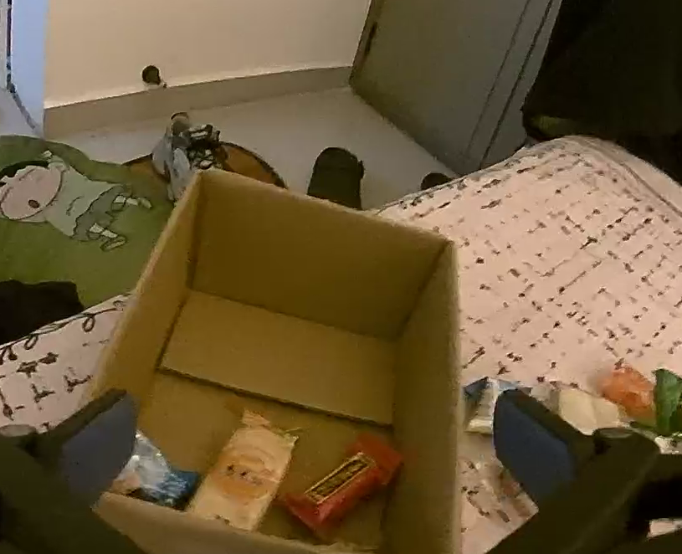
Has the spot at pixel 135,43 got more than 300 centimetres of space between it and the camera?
No.

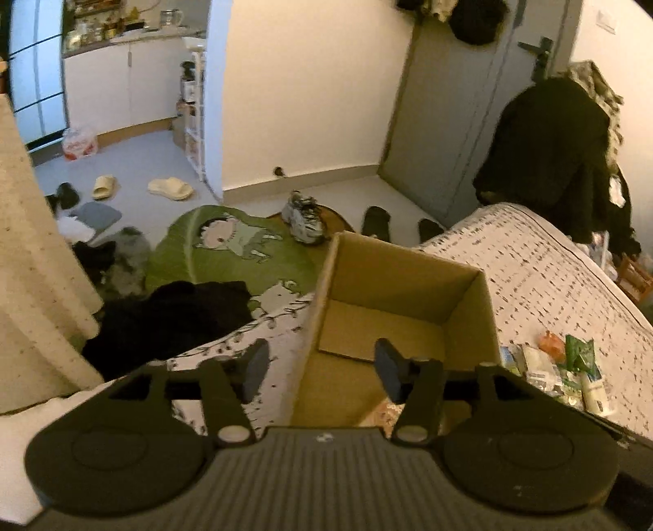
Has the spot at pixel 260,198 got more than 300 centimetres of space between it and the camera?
No.

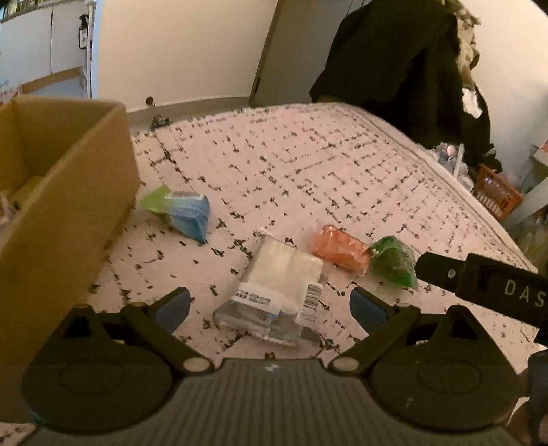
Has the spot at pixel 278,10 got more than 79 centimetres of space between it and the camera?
Yes.

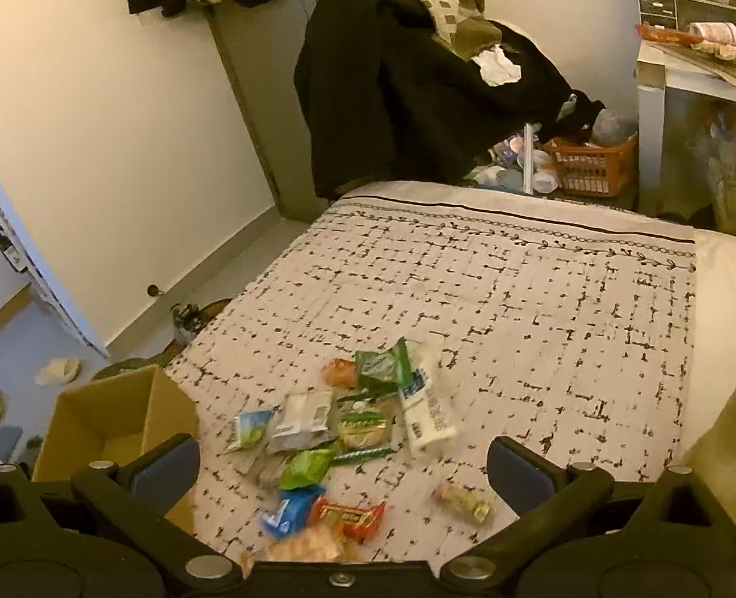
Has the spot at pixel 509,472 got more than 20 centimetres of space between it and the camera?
No.

